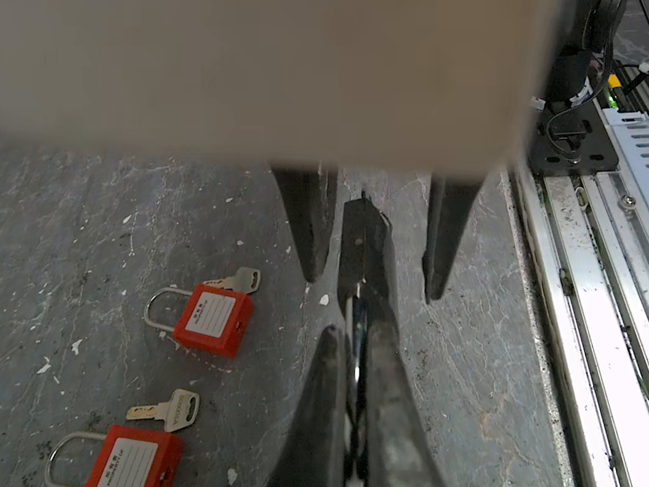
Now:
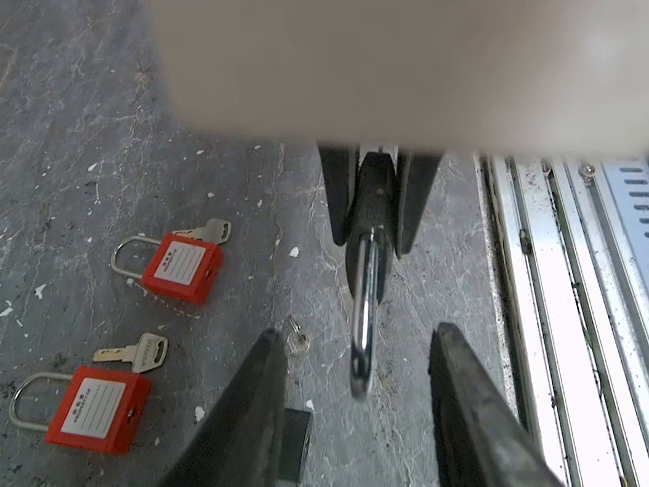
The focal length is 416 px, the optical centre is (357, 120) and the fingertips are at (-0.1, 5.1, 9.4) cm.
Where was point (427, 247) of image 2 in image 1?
[461, 291]
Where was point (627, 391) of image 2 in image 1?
out of view
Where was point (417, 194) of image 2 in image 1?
[449, 234]
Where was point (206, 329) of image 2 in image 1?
[237, 383]
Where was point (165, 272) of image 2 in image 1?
[196, 324]
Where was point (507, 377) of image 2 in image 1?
[557, 434]
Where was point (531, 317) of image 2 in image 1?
[579, 365]
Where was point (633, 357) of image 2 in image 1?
out of view
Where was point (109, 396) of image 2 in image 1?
[142, 458]
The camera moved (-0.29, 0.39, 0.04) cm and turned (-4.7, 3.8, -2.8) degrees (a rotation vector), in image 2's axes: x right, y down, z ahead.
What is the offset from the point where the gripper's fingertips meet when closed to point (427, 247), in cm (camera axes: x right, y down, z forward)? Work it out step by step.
In image 1: (461, 291)
Lens distortion: small
Corrected for the turn = (461, 291) rotated by (4.7, -3.8, 2.8) degrees = (422, 254)
Disparity in y = 254 - 247 = 7 px, too small to triangulate
Depth by eye ≈ 32.1 cm
Right of the camera ≈ 5.4 cm
Down from the camera ≈ 9.2 cm
Offset = (right, down, depth) - fingertips = (5.4, 9.2, 32.1) - (-0.1, 5.1, 9.4) = (5.5, 4.1, 22.7) cm
Between the fingers? no
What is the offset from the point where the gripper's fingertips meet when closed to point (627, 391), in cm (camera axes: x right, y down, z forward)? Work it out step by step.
In image 1: out of view, so can't triangulate
Depth by eye ≈ 25.4 cm
Right of the camera ≈ 16.6 cm
Down from the camera ≈ 15.5 cm
Offset = (right, down, depth) - fingertips = (16.6, 15.5, 25.4) - (-0.1, 5.1, 9.4) = (16.7, 10.4, 16.0) cm
Between the fingers? no
